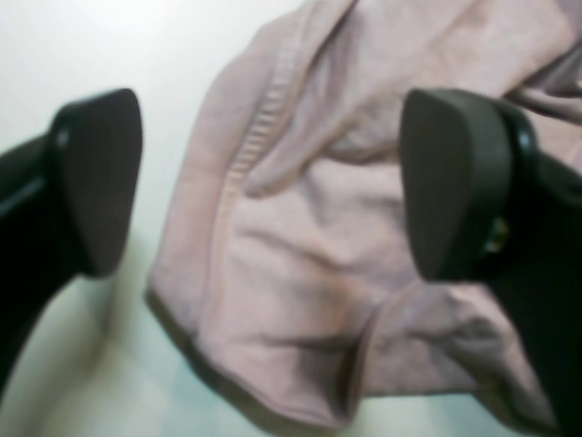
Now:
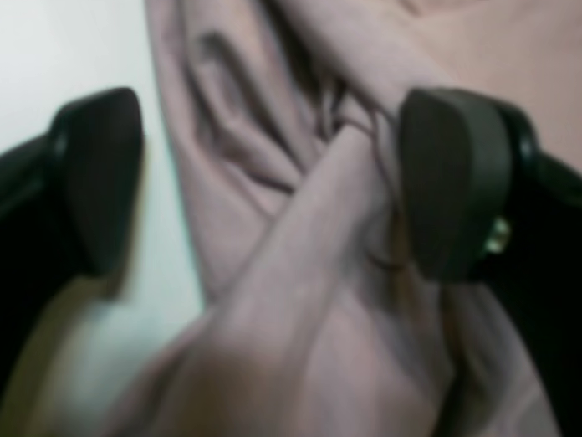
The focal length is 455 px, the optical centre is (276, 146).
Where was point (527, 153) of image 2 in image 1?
on the gripper
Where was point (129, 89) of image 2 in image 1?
on the gripper
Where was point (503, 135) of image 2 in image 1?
on the gripper
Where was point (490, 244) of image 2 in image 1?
on the gripper
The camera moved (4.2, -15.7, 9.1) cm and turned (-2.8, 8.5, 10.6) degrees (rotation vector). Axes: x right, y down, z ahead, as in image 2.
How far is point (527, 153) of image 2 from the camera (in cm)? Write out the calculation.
In image 1: it moves with the camera, so can't triangulate
Estimated depth ≈ 7.5 cm
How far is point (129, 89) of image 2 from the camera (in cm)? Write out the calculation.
In image 1: it moves with the camera, so can't triangulate
Estimated depth ≈ 10.1 cm
